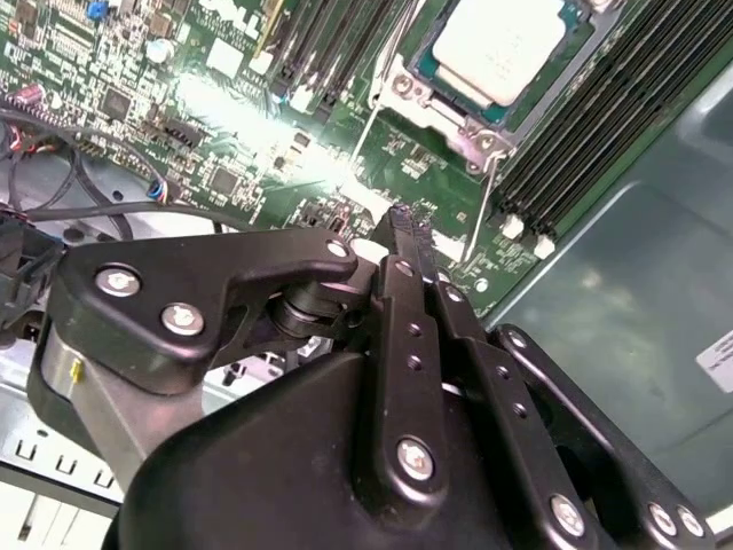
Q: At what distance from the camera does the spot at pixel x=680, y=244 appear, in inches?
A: approximately 6.9in
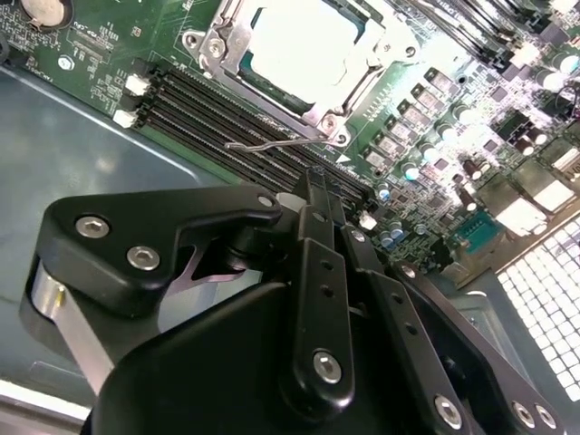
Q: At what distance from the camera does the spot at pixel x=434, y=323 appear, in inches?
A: approximately 4.0in
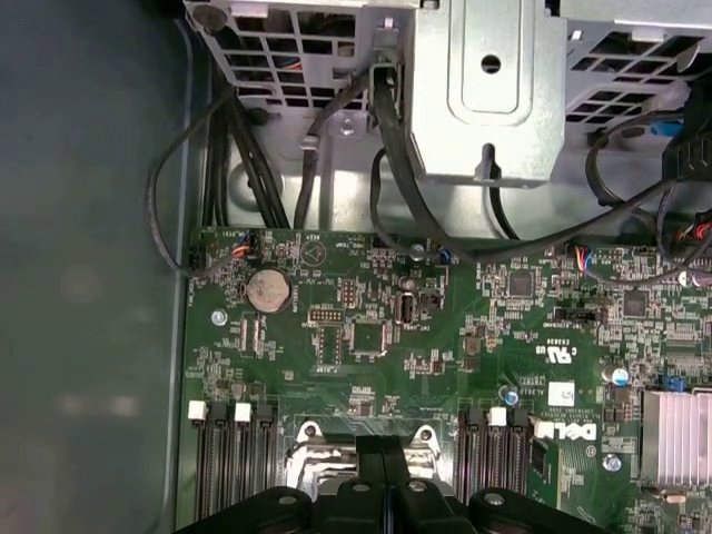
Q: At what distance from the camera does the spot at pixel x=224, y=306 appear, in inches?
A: approximately 8.4in
